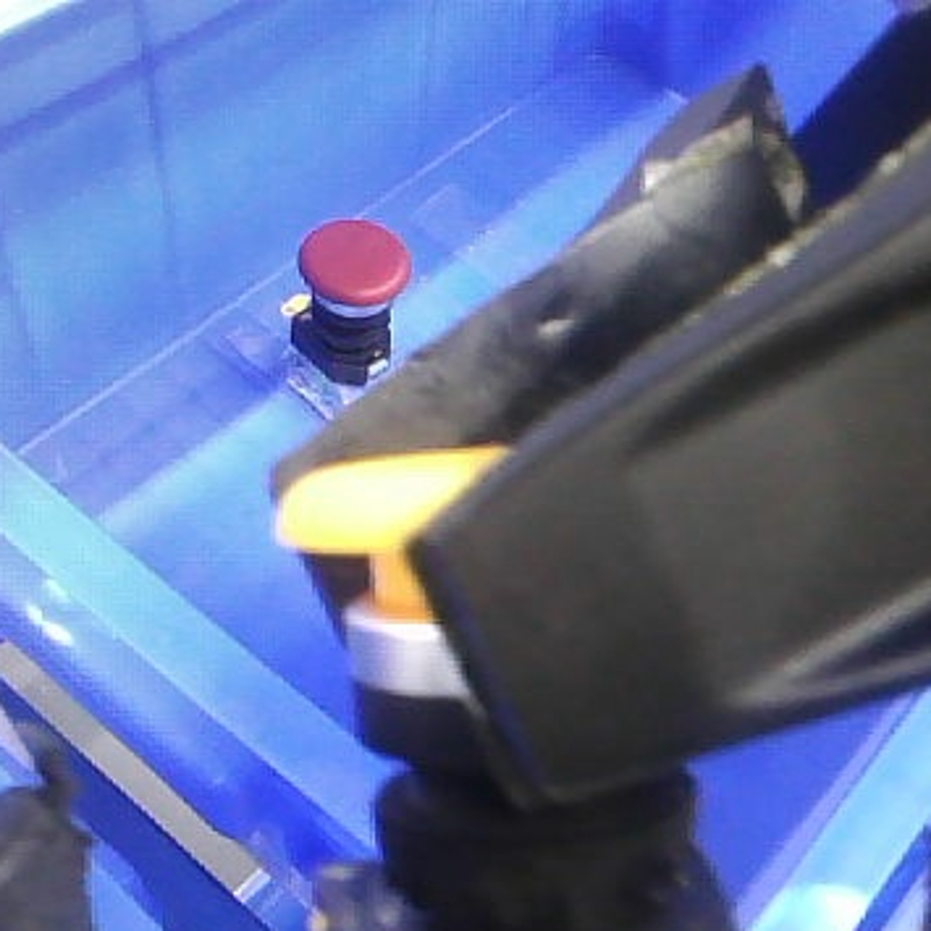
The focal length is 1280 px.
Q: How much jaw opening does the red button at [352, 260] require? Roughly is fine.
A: Roughly 0.04 meters
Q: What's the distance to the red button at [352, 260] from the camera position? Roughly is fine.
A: Roughly 0.44 meters
